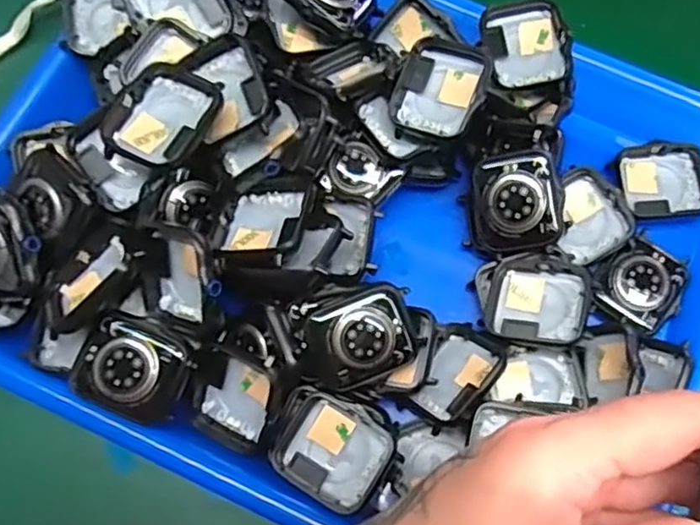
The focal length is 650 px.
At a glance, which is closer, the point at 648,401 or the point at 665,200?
the point at 648,401

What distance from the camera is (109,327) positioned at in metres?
0.268

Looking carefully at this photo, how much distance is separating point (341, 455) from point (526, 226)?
0.125 m

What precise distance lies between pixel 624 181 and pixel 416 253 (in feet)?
0.344

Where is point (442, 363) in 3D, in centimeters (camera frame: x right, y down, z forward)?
(4.3, 4.6, 28.7)

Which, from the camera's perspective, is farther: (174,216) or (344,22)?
(344,22)

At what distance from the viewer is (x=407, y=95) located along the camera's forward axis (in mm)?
294

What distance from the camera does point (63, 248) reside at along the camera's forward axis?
0.285 m

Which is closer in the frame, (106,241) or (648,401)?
(648,401)

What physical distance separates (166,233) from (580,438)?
187 millimetres

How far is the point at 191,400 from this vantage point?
0.270 m

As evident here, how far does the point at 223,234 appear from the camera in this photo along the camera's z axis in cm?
27.2

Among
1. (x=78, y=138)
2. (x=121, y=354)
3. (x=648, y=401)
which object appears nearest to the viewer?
(x=648, y=401)

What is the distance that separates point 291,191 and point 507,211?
0.304 ft

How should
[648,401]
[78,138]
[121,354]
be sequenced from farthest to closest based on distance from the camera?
1. [78,138]
2. [121,354]
3. [648,401]

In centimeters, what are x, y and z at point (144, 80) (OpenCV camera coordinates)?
(-8.1, -7.2, 28.3)

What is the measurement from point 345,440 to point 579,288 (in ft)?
0.387

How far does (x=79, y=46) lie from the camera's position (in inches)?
12.85

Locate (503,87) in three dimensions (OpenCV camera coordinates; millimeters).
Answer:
(71, -78, 295)

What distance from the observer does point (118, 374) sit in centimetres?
26.1

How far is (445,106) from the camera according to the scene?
0.956 ft

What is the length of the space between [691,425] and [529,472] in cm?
4.6

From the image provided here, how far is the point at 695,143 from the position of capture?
299 mm
